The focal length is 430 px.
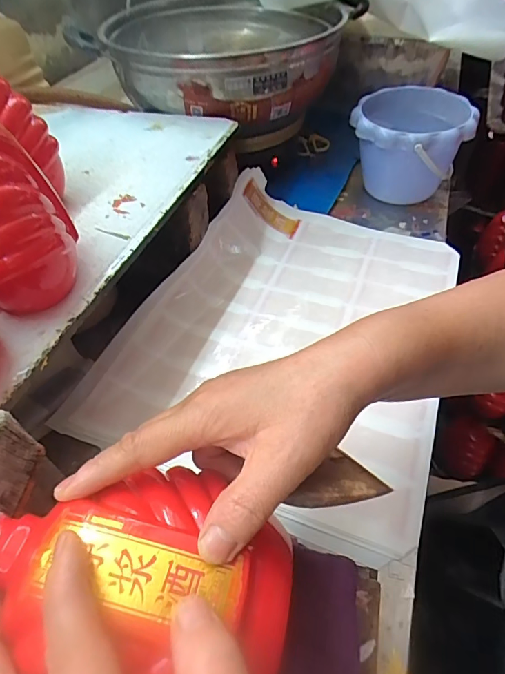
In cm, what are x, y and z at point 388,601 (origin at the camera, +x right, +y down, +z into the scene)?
(9.5, 18.6, 30.3)

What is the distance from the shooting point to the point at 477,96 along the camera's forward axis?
1.771m

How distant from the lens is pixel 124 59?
52.2cm

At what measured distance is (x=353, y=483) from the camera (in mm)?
213

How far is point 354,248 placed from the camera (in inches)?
22.08

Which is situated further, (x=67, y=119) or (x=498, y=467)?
(x=498, y=467)

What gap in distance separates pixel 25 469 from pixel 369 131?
520mm

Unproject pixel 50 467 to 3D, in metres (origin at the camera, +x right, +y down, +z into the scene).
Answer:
(-0.135, 0.086, 0.288)

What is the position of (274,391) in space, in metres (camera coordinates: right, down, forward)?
(0.011, 0.027, 0.212)

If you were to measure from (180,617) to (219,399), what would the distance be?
3.62 inches

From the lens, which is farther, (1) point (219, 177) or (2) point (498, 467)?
(2) point (498, 467)

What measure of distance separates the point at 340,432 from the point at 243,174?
433 mm

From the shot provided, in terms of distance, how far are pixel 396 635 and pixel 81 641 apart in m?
0.226

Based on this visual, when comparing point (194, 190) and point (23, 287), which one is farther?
point (194, 190)

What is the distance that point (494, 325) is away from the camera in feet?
0.877

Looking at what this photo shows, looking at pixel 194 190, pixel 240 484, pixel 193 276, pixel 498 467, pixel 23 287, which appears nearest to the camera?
pixel 240 484

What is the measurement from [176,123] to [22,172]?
28.6 centimetres

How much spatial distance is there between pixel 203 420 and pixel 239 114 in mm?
448

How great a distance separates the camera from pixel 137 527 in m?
0.200

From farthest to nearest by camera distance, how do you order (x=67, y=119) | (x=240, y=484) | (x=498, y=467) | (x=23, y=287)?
(x=498, y=467)
(x=67, y=119)
(x=23, y=287)
(x=240, y=484)

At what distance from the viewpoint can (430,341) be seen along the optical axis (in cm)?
24.1

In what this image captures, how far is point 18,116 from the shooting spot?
0.360 metres

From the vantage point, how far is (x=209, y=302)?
19.56 inches
